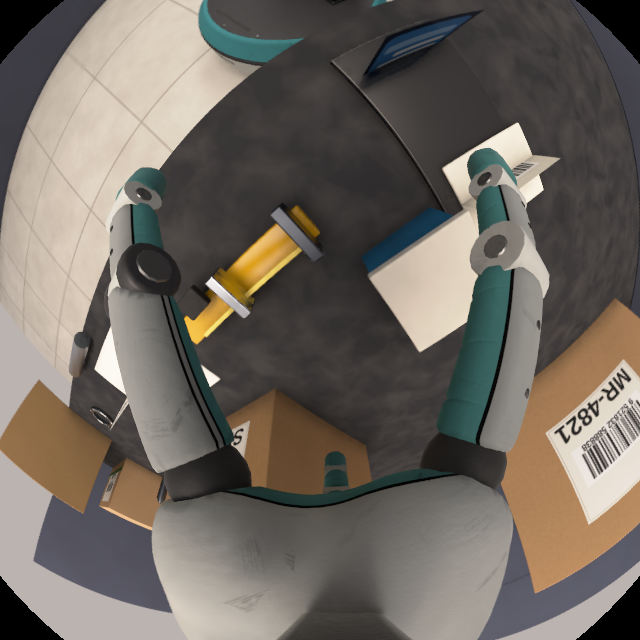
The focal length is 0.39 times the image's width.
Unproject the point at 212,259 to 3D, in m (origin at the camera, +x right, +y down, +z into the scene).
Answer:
(-0.114, -0.064, 0.239)

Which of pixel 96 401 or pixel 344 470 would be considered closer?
pixel 344 470

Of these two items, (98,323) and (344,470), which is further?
(98,323)

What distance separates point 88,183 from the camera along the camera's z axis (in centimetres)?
67.1

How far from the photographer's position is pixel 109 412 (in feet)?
1.330

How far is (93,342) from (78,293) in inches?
50.60

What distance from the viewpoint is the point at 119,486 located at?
0.465 meters

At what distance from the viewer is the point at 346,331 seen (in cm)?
29.6

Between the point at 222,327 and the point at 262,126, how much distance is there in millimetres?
227

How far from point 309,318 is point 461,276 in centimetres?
17.0

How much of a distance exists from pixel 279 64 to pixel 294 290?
237 millimetres

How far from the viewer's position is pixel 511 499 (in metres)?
0.267

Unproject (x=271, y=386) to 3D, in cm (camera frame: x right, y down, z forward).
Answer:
(-7.0, 9.7, 34.5)

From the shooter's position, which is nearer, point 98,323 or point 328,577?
point 328,577

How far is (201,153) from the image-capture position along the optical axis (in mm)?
178

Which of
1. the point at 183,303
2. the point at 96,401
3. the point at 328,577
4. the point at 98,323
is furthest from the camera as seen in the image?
the point at 96,401

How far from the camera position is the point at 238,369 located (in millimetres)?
325

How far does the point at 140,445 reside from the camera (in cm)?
48.5

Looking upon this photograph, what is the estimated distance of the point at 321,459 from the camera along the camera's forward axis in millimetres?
324

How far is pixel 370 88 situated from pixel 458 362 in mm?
235

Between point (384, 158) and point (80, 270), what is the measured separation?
1.582m

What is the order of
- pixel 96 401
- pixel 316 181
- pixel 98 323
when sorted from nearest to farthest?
pixel 316 181 < pixel 98 323 < pixel 96 401

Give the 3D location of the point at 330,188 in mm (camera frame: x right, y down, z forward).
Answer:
(10, -122, 207)
